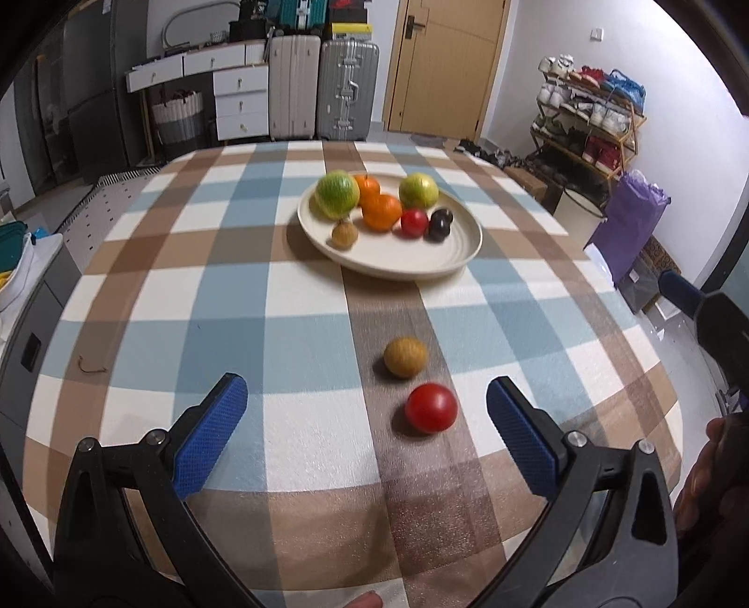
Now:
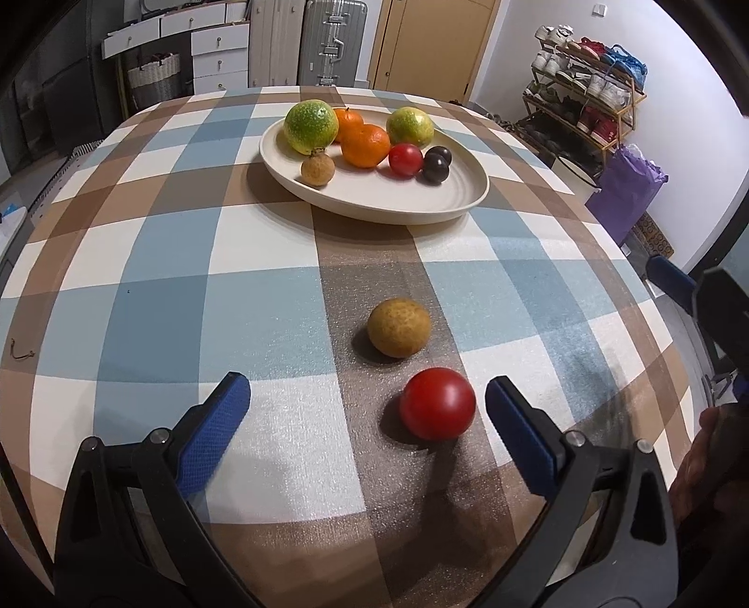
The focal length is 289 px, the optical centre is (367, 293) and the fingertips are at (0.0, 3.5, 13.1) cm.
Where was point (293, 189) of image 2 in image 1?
[326, 252]
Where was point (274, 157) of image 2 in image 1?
[308, 222]
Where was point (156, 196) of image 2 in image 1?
[210, 248]
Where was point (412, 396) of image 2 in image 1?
[412, 402]
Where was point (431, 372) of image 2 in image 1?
[426, 386]
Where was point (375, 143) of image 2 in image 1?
[389, 209]
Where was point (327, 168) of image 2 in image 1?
[352, 235]
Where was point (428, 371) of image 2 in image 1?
[425, 386]
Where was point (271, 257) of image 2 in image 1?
[312, 306]
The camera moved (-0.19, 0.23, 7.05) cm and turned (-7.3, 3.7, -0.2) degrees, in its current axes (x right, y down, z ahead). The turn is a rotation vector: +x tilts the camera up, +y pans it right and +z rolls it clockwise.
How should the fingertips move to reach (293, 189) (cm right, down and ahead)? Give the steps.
In image 1: (326, 252)
Lens distortion: too large to triangulate
Depth by eye ≈ 20.6 cm
Right of the camera ≈ -5.6 cm
Down from the camera ≈ -8.0 cm
Offset = (right, down, depth) - fingertips = (-5.6, -8.0, 20.6) - (0.0, 3.5, 13.1) = (-5.6, -11.5, 7.5) cm
If I closed now, would that point be between the fingertips? no
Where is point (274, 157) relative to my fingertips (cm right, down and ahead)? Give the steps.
In image 1: (308, 222)
Lens distortion: too large to triangulate
Depth by eye ≈ 24.4 cm
Right of the camera ≈ -8.9 cm
Down from the camera ≈ -12.9 cm
Offset = (right, down, depth) - fingertips = (-8.9, -12.9, 24.4) - (0.0, 3.5, 13.1) = (-8.9, -16.4, 11.3) cm
If I closed now, would that point be between the fingertips? no
